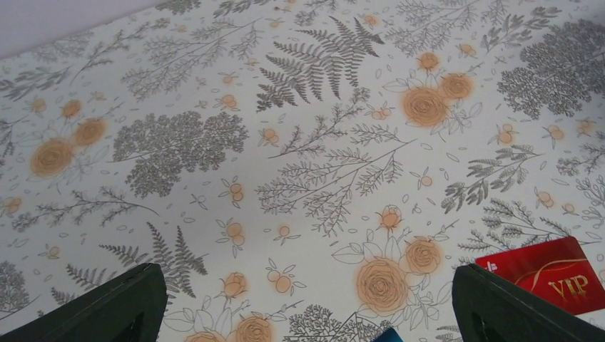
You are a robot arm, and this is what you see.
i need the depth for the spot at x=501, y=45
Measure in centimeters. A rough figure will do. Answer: The spot at x=501, y=45 sits 32 centimeters from the camera.
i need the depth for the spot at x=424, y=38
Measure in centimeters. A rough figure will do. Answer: The spot at x=424, y=38 sits 33 centimeters from the camera.
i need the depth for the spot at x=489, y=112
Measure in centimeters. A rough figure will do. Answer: The spot at x=489, y=112 sits 29 centimeters from the camera.
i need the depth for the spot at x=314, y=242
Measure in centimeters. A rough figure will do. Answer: The spot at x=314, y=242 sits 26 centimeters from the camera.
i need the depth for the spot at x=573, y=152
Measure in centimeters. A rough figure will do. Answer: The spot at x=573, y=152 sits 28 centimeters from the camera.
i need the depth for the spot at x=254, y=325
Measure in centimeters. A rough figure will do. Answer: The spot at x=254, y=325 sits 23 centimeters from the camera.
